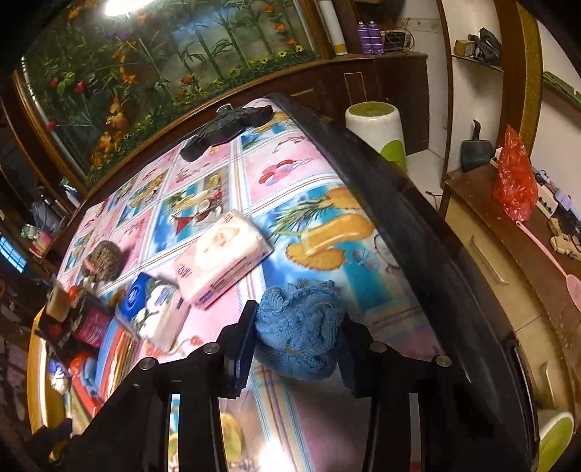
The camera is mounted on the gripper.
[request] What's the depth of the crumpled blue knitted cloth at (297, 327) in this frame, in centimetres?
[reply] 9.6 centimetres.
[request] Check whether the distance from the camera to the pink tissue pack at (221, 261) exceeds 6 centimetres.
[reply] yes
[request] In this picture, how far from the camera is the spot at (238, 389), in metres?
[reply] 0.067 metres or so.
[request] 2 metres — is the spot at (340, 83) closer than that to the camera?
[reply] yes
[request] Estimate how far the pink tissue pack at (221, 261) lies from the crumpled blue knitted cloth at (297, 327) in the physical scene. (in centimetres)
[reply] Around 8.4 centimetres.
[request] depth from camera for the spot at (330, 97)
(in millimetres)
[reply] The depth is 1045 millimetres.
